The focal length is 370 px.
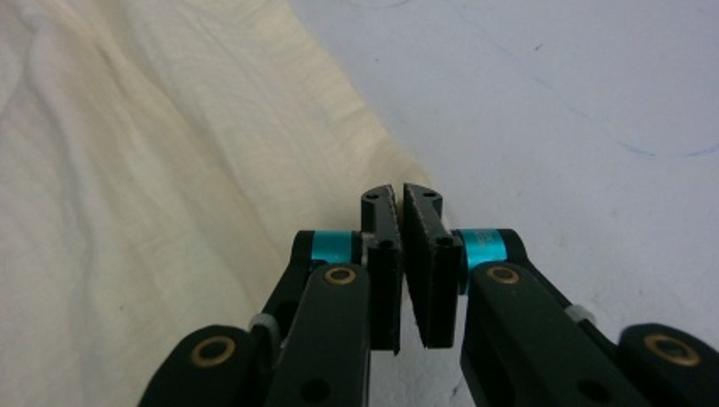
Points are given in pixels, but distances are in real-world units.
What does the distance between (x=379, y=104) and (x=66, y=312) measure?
132 millimetres

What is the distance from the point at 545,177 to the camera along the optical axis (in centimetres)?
13.3

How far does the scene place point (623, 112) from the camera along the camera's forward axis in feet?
0.47

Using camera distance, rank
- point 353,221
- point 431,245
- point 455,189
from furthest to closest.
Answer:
point 455,189 → point 353,221 → point 431,245

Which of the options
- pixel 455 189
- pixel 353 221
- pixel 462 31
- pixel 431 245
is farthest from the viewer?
pixel 462 31

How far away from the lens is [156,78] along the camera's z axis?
0.511 ft

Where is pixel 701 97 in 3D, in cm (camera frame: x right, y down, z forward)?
(13.4, -4.1, 14.3)

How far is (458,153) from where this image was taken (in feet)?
0.45

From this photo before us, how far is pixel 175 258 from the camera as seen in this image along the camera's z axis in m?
0.13

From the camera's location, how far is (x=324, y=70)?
0.504ft

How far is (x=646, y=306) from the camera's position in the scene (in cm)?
11.6

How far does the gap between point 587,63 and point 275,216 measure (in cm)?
14.0

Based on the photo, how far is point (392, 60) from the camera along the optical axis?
0.507ft

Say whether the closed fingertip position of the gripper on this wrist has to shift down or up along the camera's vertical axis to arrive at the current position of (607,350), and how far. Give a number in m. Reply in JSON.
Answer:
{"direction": "down", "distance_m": 0.017}

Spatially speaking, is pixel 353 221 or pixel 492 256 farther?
pixel 353 221

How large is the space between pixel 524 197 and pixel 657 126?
0.202 feet

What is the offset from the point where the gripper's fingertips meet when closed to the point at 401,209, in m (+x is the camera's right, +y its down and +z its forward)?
(0.004, -0.005, 0.001)

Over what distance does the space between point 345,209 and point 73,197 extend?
0.345ft

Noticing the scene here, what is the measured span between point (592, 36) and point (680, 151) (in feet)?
0.20

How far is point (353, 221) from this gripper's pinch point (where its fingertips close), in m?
0.01

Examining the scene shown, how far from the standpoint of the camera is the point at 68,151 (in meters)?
0.14

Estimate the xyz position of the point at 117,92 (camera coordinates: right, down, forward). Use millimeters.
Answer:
(-102, -47, 154)

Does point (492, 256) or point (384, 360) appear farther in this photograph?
point (384, 360)

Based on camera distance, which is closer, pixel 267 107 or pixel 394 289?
pixel 394 289

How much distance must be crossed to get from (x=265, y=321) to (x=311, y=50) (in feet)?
0.41

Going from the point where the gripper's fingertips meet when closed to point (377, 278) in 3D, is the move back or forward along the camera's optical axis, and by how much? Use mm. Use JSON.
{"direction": "back", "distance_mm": 33}

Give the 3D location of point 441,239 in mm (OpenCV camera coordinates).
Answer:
(18, 8, 79)
